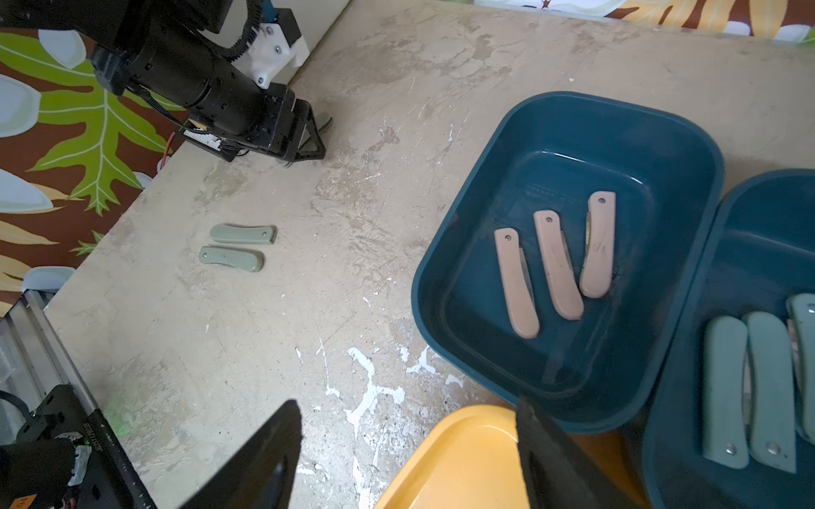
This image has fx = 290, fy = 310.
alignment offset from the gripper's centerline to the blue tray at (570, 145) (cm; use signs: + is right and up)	16, 5
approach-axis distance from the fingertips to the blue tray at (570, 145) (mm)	243
